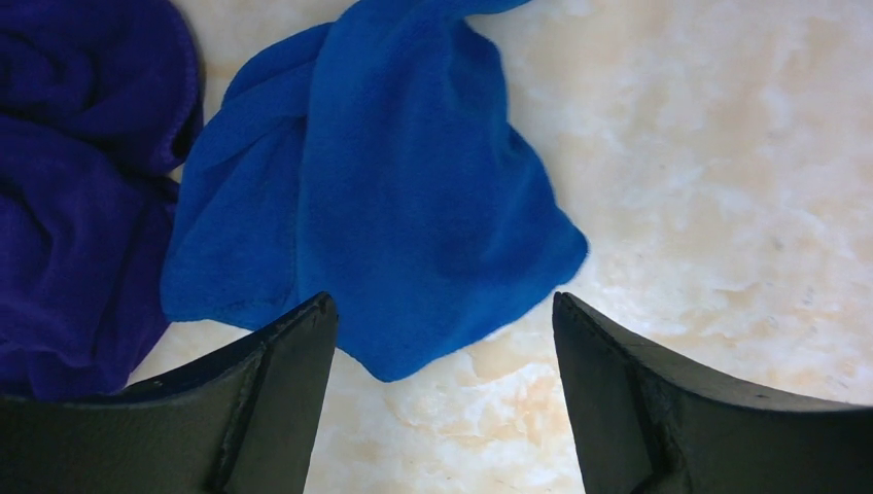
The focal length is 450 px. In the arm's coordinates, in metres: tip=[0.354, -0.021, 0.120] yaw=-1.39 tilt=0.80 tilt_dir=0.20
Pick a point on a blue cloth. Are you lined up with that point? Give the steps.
Blue cloth: pixel (364, 195)
Spot straight below the gripper: (445, 282)
Gap right in the image ~ -0.035 m
Gap up in the image ~ 0.038 m
Image right, in the arm's axes = (cos(yaw), sin(yaw)) = (cos(-1.39), sin(-1.39)) = (0.180, -0.984)
Image up, in the arm's axes = (-sin(yaw), cos(yaw)) = (0.984, 0.180)
Move = gap right * image right + gap up * image up = -0.035 * (0.180, -0.984) + 0.038 * (0.984, 0.180) = (0.031, 0.041) m
Target = tip + move = (0.354, -0.021) + (0.031, 0.041) = (0.385, 0.020) m
Length of the move = sqrt(0.031**2 + 0.041**2) = 0.051 m
Lined up (within 0.02 m)? 0.051 >= 0.02, so no
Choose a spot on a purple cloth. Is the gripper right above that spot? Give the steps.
Purple cloth: pixel (101, 120)
Spot straight below the gripper: (445, 282)
Gap right in the image ~ -0.176 m
Gap up in the image ~ 0.078 m
Image right, in the arm's axes = (cos(yaw), sin(yaw)) = (cos(-1.39), sin(-1.39)) = (0.180, -0.984)
Image up, in the arm's axes = (-sin(yaw), cos(yaw)) = (0.984, 0.180)
Move = gap right * image right + gap up * image up = -0.176 * (0.180, -0.984) + 0.078 * (0.984, 0.180) = (0.045, 0.187) m
Target = tip + move = (0.354, -0.021) + (0.045, 0.187) = (0.399, 0.166) m
Length of the move = sqrt(0.045**2 + 0.187**2) = 0.192 m
Lined up (within 0.02 m)? 0.192 >= 0.02, so no
